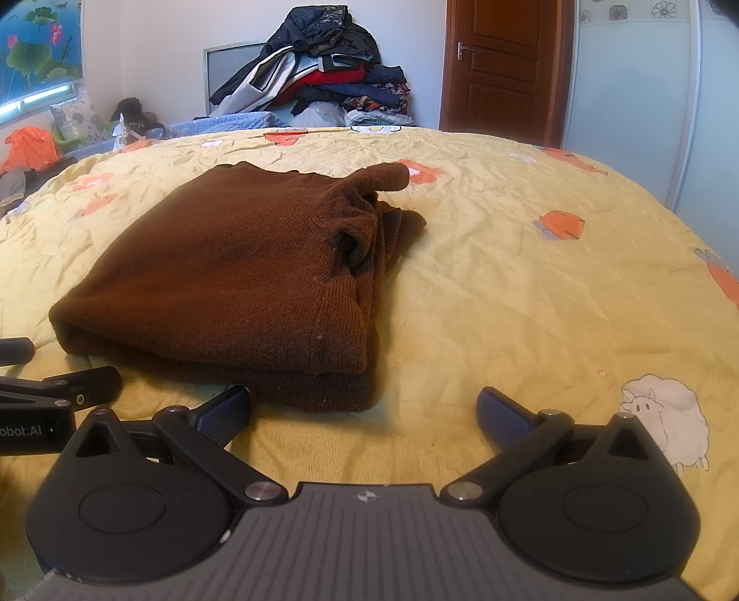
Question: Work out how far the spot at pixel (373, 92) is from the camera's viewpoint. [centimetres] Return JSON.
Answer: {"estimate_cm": 177.7}

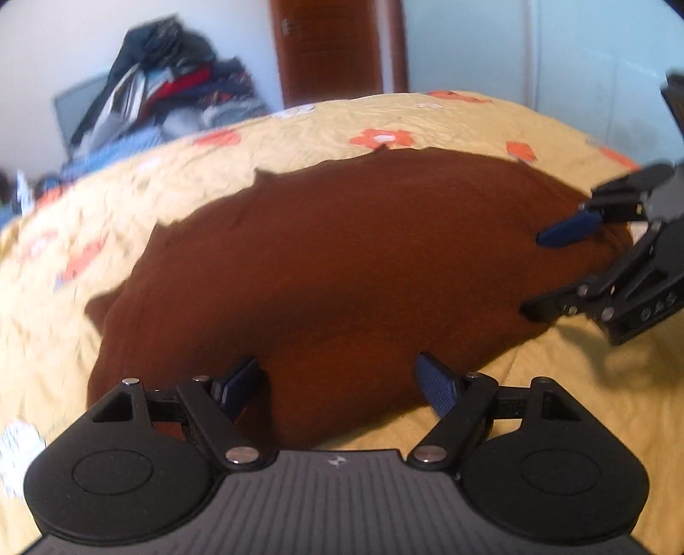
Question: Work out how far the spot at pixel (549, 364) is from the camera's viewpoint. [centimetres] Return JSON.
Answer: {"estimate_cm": 14.4}

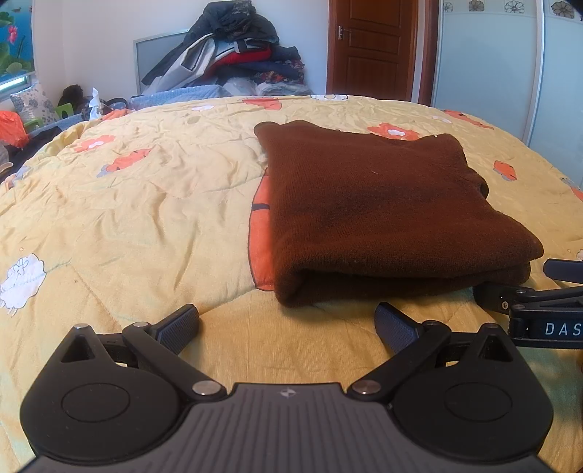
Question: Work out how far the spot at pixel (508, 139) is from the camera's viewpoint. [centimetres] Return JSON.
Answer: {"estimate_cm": 51.0}

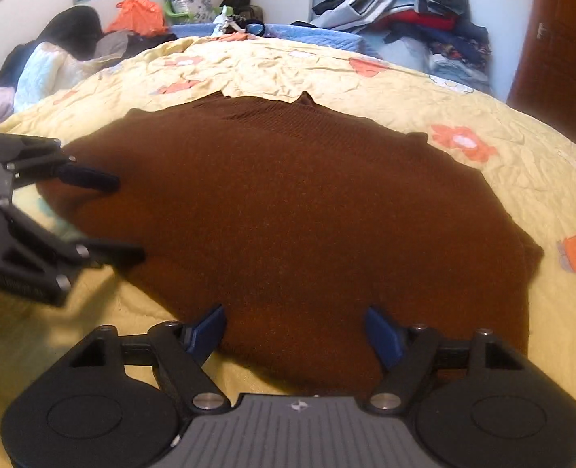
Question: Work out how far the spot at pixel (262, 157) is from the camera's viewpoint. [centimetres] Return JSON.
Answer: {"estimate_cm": 22.9}

